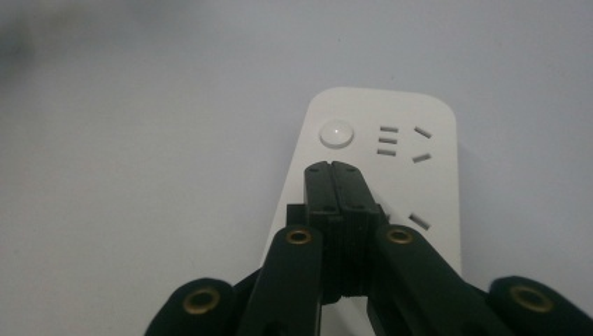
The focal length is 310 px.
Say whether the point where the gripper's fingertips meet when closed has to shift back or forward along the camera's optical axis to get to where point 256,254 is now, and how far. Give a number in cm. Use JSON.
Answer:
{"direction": "forward", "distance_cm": 3.7}

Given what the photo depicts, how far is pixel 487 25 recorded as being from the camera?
0.225 meters

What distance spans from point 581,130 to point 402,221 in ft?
0.434

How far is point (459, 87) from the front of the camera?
19.5cm

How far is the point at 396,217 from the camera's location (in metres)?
0.118

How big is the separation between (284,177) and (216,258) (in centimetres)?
5.6

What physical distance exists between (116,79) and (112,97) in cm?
2.1

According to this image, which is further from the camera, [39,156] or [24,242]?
[39,156]

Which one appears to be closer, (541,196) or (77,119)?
(541,196)

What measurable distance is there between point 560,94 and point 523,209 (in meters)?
0.088

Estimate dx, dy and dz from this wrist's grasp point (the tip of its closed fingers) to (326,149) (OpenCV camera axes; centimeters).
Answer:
(0.5, -1.5, 3.1)

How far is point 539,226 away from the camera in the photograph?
0.463 feet

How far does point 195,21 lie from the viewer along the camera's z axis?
0.271 meters

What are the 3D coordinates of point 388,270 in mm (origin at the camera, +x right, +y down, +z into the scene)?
(19, 21, 63)

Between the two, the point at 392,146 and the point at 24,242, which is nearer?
the point at 392,146

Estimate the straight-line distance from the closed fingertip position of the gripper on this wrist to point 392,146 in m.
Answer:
0.046

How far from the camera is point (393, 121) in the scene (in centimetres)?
14.6

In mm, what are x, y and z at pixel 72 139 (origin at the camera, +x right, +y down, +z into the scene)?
(-152, -19, 204)

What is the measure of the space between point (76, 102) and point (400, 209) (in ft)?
0.787

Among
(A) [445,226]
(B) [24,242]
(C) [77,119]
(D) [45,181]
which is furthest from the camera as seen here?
(C) [77,119]

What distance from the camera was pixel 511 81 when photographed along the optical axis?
0.632ft

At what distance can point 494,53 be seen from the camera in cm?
20.8

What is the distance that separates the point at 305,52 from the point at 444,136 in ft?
0.438

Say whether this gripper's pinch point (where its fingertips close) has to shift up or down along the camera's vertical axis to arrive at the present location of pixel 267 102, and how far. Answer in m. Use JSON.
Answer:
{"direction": "up", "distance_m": 0.050}

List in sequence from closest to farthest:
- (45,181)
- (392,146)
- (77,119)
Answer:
(392,146)
(45,181)
(77,119)

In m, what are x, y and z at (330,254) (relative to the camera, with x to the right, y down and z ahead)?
(0.009, 0.022, 0.076)

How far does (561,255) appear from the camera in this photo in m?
0.133
